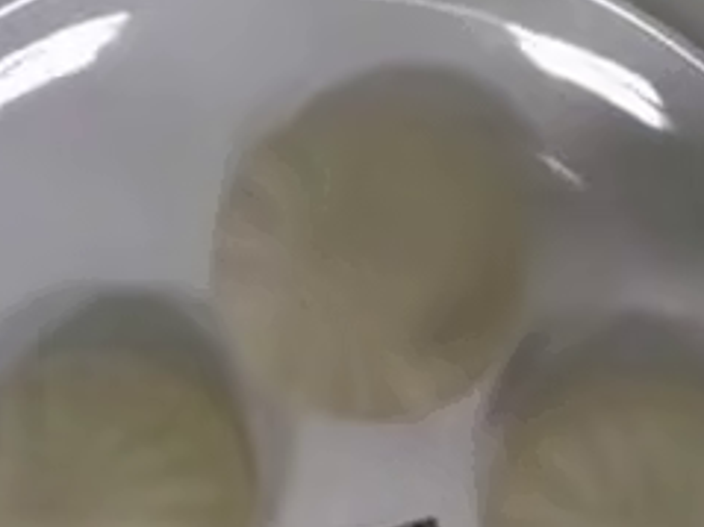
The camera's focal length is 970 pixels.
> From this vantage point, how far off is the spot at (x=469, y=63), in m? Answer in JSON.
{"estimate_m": 0.243}
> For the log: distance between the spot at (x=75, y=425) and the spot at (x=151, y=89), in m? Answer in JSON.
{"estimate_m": 0.086}
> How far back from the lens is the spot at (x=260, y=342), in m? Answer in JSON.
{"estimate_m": 0.262}
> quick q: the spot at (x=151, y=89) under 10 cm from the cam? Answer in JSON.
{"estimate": false}
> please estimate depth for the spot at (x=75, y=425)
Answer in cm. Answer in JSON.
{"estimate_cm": 26.2}
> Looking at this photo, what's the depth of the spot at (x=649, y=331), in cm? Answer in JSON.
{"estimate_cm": 24.6}
